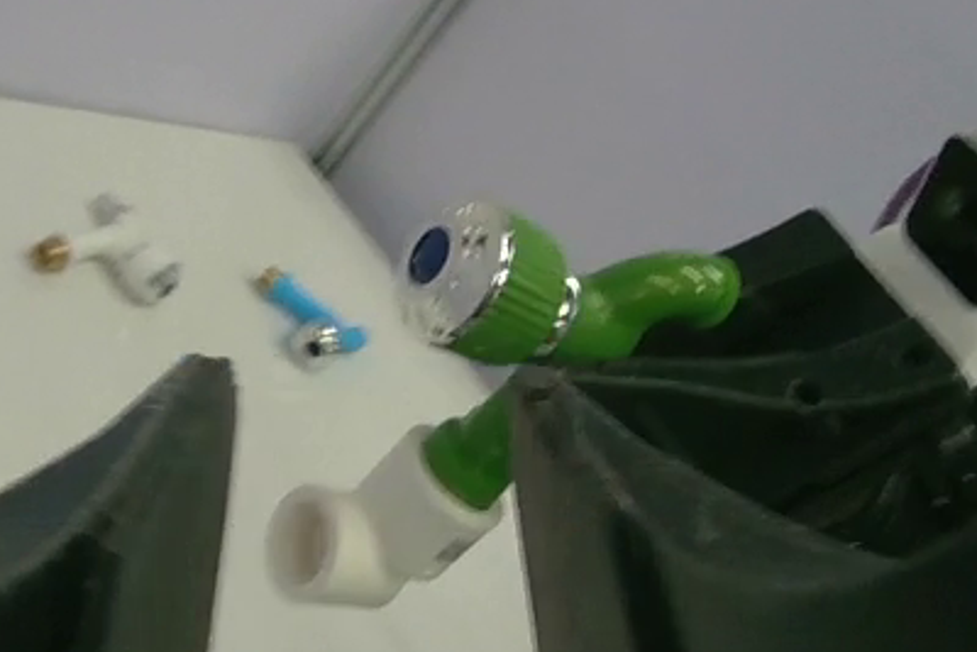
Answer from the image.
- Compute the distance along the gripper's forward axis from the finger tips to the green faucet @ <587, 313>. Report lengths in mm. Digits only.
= 62
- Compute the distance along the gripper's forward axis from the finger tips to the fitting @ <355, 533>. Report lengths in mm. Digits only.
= 34
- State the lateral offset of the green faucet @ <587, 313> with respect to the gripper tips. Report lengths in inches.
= 2.1 right
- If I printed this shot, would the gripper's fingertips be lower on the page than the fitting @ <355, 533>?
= no
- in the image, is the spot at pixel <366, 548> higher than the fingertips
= no
